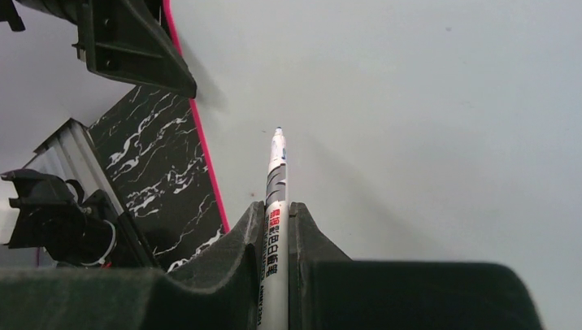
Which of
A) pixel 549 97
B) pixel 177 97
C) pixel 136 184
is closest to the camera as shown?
pixel 549 97

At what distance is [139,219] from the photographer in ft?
1.67

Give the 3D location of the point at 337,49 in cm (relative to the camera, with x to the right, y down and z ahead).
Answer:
(3.0, -7.4, 22.7)

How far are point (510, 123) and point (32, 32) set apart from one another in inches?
26.56

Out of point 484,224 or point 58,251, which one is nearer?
point 484,224

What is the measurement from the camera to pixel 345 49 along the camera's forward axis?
0.23 meters

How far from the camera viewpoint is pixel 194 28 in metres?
0.26

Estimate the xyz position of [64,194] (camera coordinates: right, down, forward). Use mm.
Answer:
(-271, 35, 423)

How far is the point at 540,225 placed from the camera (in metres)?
0.24

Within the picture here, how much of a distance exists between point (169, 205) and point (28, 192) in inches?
6.44

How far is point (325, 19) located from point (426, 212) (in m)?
0.16

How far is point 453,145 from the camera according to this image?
0.753 feet

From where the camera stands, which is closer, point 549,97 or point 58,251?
point 549,97

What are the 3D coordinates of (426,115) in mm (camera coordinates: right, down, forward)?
(87, -32, 225)

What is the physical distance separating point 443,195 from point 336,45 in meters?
0.13

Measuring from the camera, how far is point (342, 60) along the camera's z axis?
22.9 cm

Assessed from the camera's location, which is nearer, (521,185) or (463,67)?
(463,67)

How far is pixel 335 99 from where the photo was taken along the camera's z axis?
0.799ft

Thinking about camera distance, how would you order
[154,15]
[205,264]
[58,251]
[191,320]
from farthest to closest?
[58,251] > [154,15] > [205,264] > [191,320]

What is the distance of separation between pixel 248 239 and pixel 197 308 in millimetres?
57

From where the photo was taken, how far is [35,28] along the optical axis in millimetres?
562

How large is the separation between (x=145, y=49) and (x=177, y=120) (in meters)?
0.32

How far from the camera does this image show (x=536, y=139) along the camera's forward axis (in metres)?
0.21
